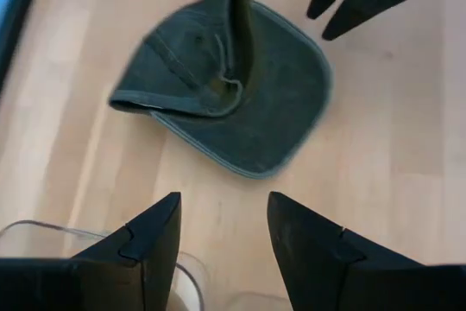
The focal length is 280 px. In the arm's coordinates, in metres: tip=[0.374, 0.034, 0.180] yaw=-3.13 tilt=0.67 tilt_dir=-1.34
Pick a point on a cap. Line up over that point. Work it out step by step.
Cap: pixel (223, 86)
Going straight down, the gripper lands at: (242, 232)
Offset right in the picture ≈ -0.013 m
Offset up in the picture ≈ 0.156 m
Picture right, in the arm's axes = (cos(yaw), sin(yaw)) = (cos(-3.13), sin(-3.13)) = (-1.000, -0.012)
Picture up, in the arm's axes = (-sin(yaw), cos(yaw)) = (0.012, -1.000)
Move = offset right × picture right + offset up × picture up = -0.013 × (-1.000, -0.012) + 0.156 × (0.012, -1.000) = (0.015, -0.156) m
Target = tip + move = (0.374, 0.034) + (0.015, -0.156) = (0.389, -0.122) m
Distance to move = √(0.015² + (-0.156)²) = 0.157 m
Lined up before moving (within 0.02 m)? 0.157 ≥ 0.02, so no
